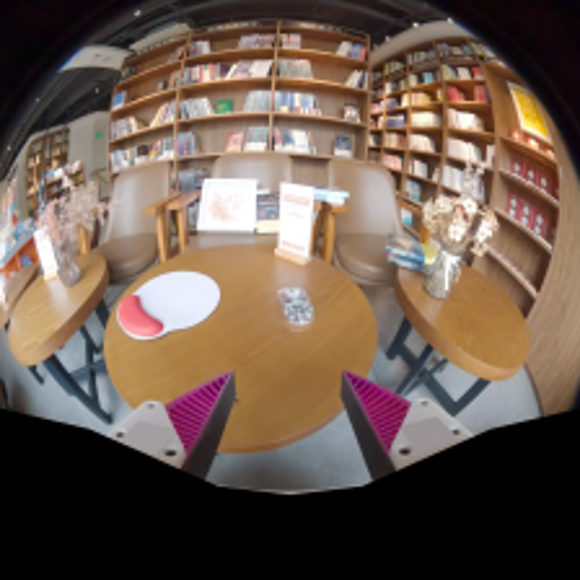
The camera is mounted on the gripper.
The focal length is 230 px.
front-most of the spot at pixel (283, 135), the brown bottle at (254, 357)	no brown bottle in this image
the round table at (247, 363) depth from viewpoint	358 mm
